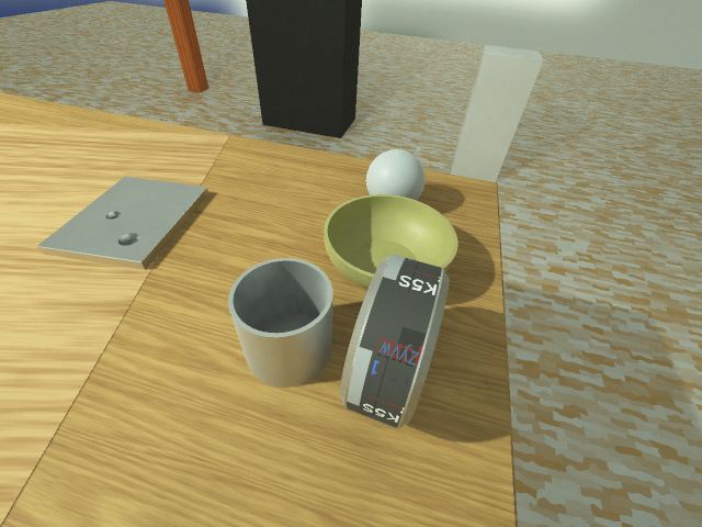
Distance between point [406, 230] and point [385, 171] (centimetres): 5.5 centimetres
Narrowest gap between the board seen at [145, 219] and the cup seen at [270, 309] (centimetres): 11.0 centimetres
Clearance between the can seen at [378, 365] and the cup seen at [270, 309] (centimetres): 2.0 centimetres
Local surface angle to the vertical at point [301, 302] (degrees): 0°
